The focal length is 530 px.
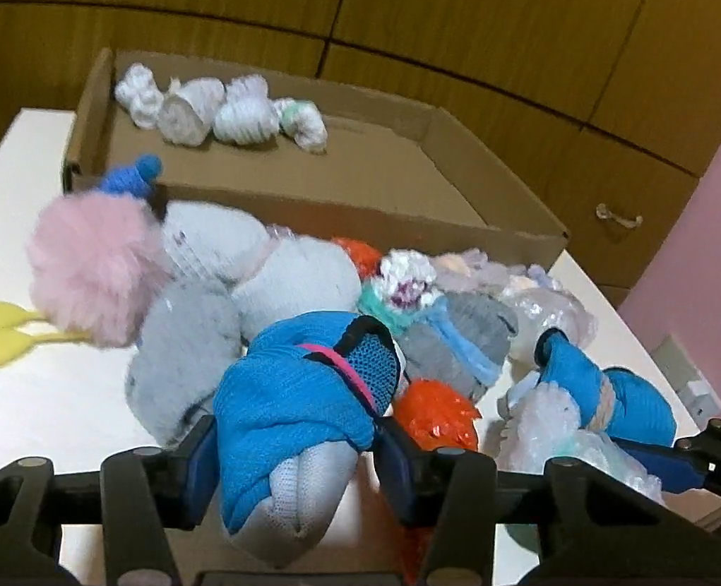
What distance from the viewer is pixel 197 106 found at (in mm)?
319

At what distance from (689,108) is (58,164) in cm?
70.2

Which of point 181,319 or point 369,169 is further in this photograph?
point 369,169

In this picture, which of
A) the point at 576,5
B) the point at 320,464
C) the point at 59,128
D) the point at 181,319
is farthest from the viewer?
the point at 576,5

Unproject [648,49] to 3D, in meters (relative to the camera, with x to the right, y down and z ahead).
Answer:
(0.332, -0.273, 0.487)

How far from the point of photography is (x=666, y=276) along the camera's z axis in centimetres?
72.9

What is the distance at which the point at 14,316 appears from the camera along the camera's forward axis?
0.170 meters

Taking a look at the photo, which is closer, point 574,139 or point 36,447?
point 36,447

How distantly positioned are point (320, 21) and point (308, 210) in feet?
0.703

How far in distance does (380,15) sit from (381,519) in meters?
0.363

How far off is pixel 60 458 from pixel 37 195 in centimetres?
16.0

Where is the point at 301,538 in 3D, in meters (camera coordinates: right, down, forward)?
(-0.013, 0.057, 0.112)

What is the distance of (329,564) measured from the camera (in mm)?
148

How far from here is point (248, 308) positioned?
18.8 cm

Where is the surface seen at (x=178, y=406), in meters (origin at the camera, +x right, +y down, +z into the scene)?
(-0.056, 0.035, 0.153)

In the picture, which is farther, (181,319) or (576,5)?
(576,5)

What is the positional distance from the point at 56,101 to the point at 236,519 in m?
0.357

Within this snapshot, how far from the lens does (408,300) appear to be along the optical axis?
0.732ft

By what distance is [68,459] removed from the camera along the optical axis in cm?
14.2

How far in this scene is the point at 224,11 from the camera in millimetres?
340

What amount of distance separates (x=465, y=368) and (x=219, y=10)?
0.308m

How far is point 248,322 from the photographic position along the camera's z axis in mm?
188

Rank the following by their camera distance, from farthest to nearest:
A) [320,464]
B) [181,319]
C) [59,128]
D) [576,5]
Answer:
[576,5]
[59,128]
[181,319]
[320,464]
